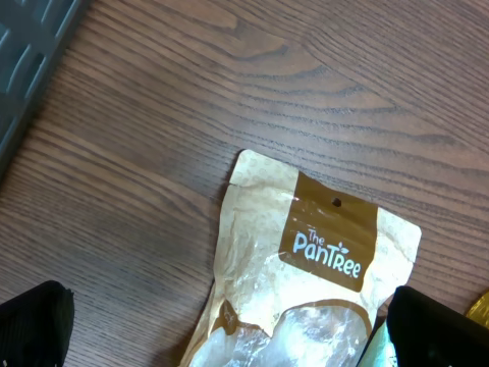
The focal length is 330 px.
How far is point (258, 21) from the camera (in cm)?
23.0
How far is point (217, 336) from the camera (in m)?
0.212
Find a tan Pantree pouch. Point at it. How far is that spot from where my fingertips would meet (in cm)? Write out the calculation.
Where the fingertips would meet: at (222, 301), depth ≈ 9.5 cm
Tan Pantree pouch: at (317, 250), depth ≈ 21.4 cm
Ahead = object depth − fingertip depth = 21.4 − 9.5 = 11.9 cm
Right of the fingertips ≈ 6.0 cm
Down from the fingertips ≈ 0.9 cm
Distance = √(ahead² + right² + down²) = √(11.9² + 6.0² + 0.9²) = 13.4 cm
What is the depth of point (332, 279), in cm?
21.7
